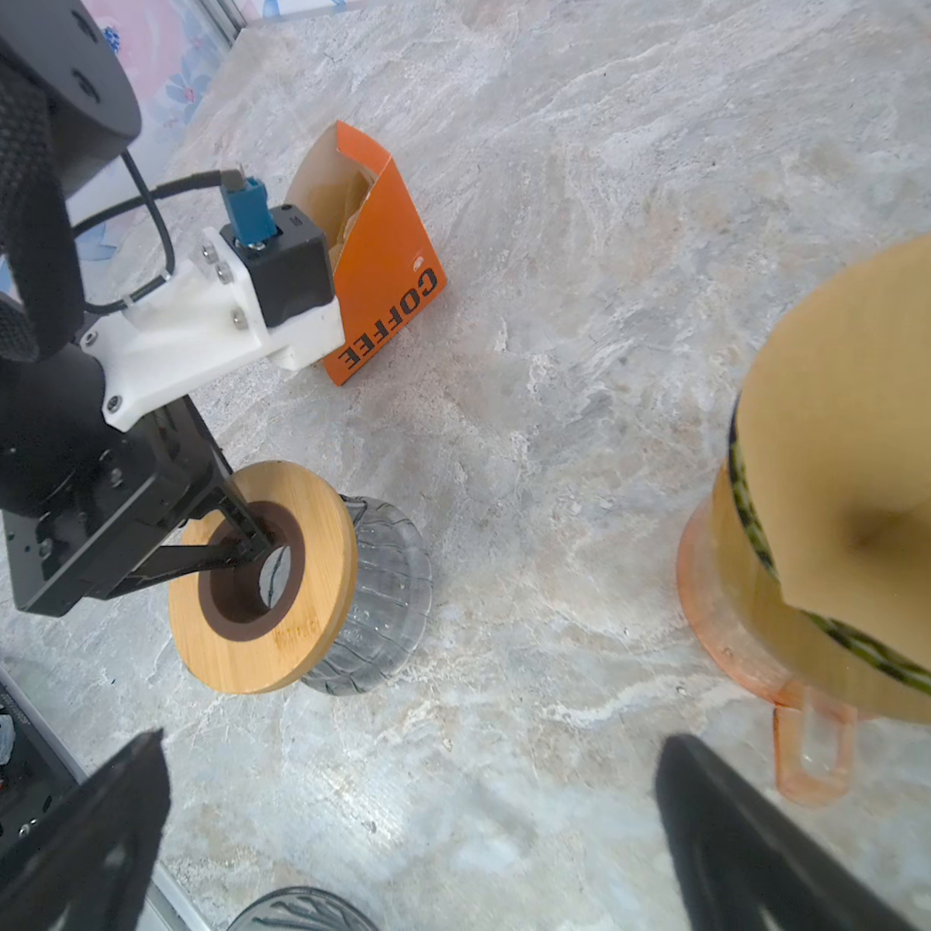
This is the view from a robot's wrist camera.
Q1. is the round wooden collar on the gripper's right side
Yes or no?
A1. No

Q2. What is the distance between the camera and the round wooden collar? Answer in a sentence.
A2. Relative to the camera, the round wooden collar sits at a depth of 8.9 inches.

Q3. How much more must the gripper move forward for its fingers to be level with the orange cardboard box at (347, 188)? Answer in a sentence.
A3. The fingertips would draw level with the orange cardboard box after a forward move of 11.7 inches.

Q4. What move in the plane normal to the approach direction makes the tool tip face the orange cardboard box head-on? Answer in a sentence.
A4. The planar move that aligns the end effector with the orange cardboard box is 1.5 inches left and 3.4 inches up.

